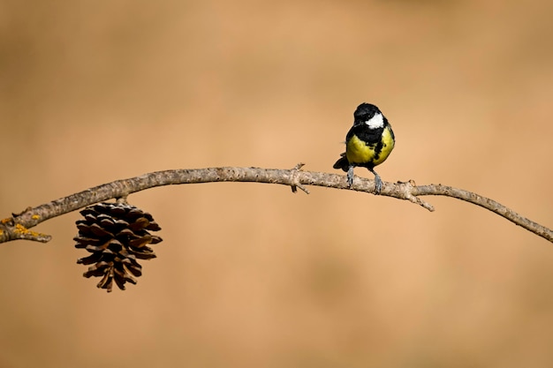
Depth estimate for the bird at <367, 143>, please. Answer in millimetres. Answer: 997
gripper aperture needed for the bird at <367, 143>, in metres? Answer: 0.055
